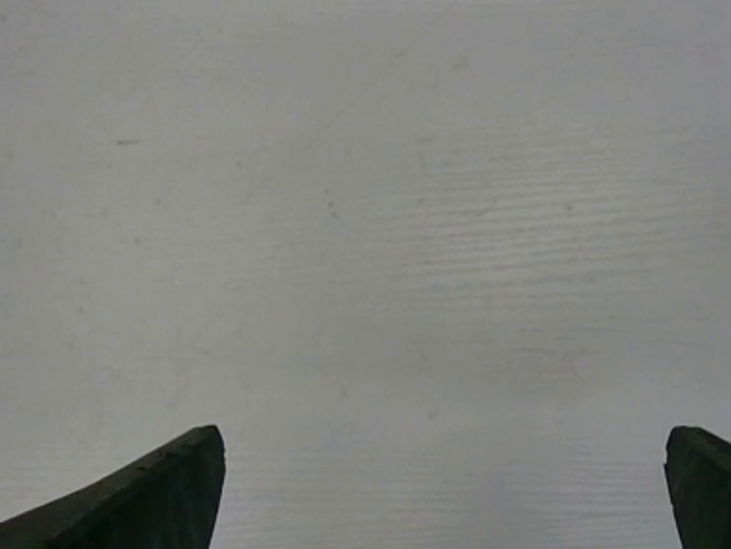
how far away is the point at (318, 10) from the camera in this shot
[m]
Around 0.330 m.
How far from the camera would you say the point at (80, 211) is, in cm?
It's about 34.5 cm away.
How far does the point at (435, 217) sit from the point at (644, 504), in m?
Estimated: 0.147 m.
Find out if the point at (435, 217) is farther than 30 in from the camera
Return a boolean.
false
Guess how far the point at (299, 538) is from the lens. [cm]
Approximately 31.7 cm.
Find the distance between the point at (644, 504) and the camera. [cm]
Approximately 29.0 cm.
